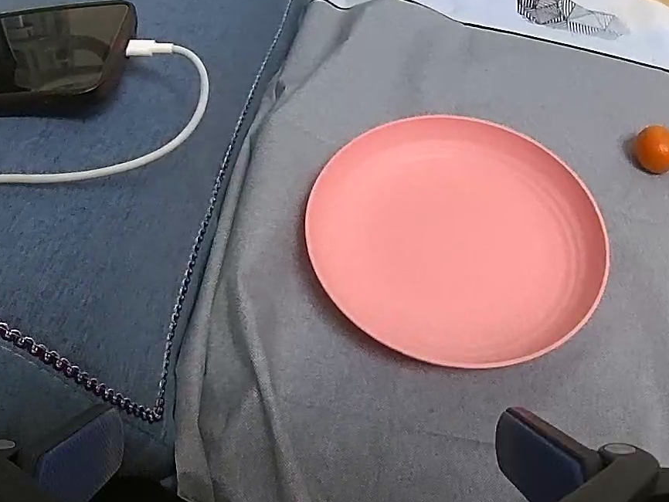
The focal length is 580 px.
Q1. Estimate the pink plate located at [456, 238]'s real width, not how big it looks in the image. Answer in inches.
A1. 7.9 in.

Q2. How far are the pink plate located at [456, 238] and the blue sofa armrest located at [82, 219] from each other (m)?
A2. 0.240 m.

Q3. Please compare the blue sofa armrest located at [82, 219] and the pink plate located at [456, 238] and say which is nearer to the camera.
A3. The blue sofa armrest.

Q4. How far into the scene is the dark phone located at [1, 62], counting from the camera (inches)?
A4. 9.8 in.

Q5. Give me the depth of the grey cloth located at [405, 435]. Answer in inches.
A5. 12.3 in.

